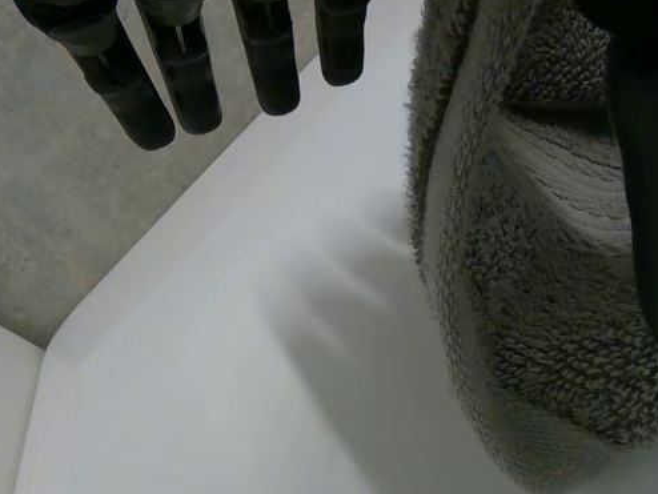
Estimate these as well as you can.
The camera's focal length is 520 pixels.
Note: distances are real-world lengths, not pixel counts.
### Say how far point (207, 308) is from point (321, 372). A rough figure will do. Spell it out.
Fourteen centimetres

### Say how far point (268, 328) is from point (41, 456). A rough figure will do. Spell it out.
Twenty-two centimetres

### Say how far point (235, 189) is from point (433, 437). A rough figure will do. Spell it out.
Thirty-four centimetres

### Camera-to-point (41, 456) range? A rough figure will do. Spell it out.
Thirty-seven centimetres

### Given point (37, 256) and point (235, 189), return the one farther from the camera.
Point (37, 256)

